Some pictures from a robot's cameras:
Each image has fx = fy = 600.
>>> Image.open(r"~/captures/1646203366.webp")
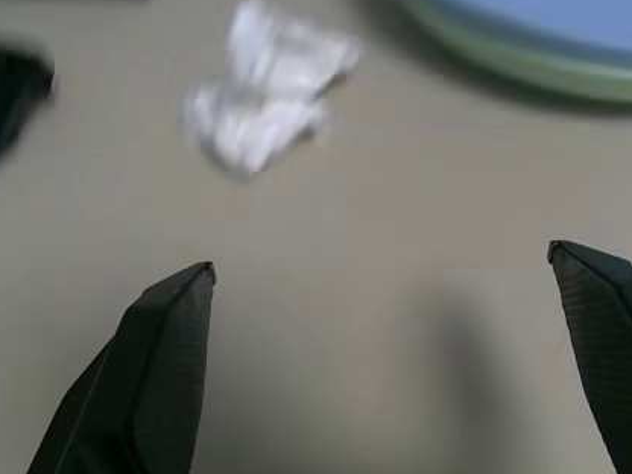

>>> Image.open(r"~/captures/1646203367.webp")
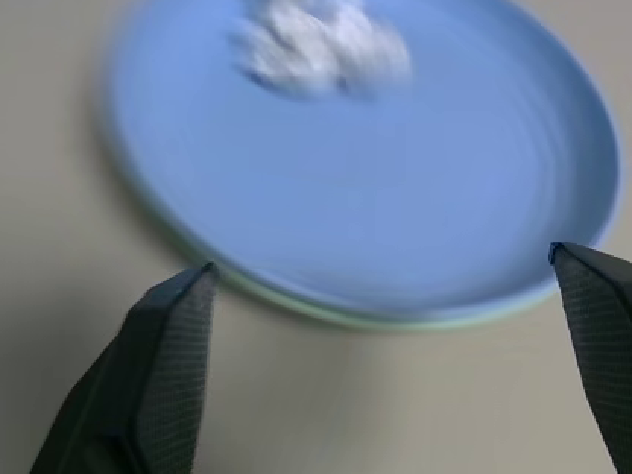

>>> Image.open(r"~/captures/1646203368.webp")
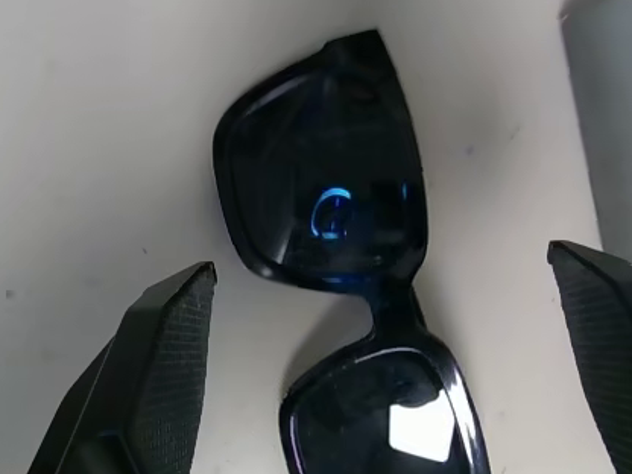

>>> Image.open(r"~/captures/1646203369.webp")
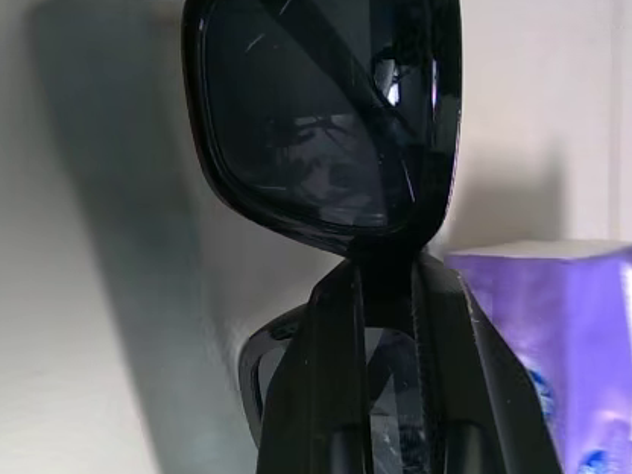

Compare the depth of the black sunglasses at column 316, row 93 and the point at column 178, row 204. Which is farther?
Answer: the point at column 178, row 204
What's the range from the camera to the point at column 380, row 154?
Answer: 11.6 cm
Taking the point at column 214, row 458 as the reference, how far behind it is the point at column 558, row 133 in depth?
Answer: 14.7 cm
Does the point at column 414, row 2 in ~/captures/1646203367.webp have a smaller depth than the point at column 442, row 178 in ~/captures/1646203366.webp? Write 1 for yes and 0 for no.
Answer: 0
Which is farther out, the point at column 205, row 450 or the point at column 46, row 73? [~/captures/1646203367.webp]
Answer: the point at column 46, row 73
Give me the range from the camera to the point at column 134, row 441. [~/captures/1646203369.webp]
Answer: 18.2 cm
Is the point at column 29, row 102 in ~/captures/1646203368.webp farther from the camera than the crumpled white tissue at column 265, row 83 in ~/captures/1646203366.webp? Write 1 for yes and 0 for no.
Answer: 0
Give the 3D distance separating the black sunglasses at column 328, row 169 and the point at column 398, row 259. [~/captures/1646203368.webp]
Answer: 3.2 cm
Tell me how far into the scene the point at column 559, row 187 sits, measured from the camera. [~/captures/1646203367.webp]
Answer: 24.6 cm
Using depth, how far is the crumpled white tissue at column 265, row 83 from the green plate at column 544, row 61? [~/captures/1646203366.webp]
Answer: 9.2 cm
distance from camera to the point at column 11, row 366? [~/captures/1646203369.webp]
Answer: 16.0 cm
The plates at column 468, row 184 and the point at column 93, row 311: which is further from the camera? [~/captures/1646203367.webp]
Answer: the plates at column 468, row 184
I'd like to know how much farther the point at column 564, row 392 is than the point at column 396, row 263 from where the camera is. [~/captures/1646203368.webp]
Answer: 3.2 cm
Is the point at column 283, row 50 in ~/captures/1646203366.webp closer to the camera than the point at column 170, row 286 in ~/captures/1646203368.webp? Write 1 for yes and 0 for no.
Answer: 0
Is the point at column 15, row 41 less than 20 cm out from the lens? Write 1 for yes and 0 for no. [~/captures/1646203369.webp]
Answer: 1
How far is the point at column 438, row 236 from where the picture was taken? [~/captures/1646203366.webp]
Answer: 18.6 cm
